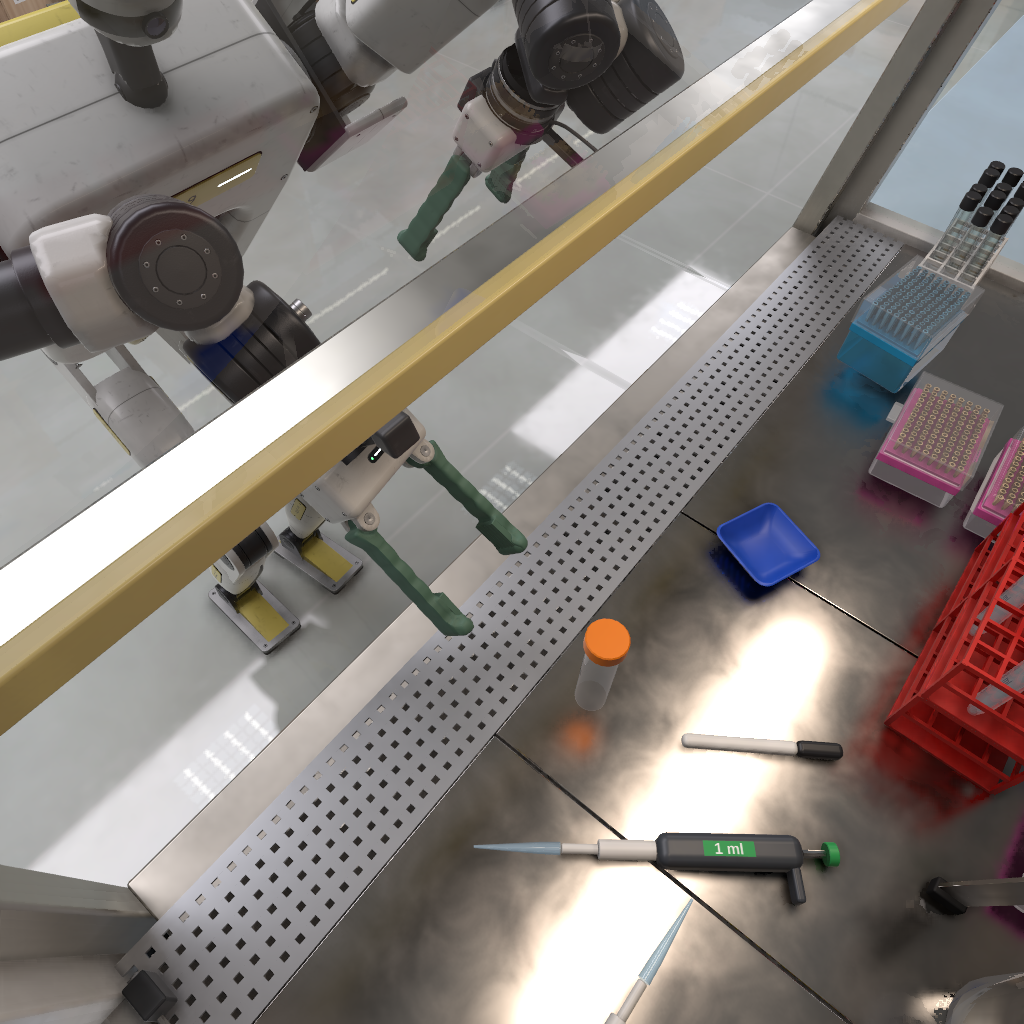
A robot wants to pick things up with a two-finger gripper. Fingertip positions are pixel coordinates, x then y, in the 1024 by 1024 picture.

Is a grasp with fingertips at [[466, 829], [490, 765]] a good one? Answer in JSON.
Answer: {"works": false, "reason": "misses"}

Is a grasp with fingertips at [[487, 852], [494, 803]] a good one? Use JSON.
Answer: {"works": false, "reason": "off_balance"}

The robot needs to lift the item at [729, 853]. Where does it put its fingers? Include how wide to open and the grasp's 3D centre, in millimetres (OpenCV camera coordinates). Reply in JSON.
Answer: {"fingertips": [[636, 878], [639, 827]], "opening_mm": 38, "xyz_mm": [100, 270, 597]}

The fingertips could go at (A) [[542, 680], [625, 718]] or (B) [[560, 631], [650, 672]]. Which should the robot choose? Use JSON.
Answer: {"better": "B", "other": "misses"}

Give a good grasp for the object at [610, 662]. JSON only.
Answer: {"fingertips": [[569, 644], [636, 667]]}

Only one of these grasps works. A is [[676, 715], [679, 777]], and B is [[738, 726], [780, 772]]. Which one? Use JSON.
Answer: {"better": "B", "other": "off_balance"}

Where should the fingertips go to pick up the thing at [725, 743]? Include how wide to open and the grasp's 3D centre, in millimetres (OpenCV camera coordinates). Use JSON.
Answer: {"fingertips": [[757, 731], [761, 768]], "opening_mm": 32, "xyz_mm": [214, 206, 651]}

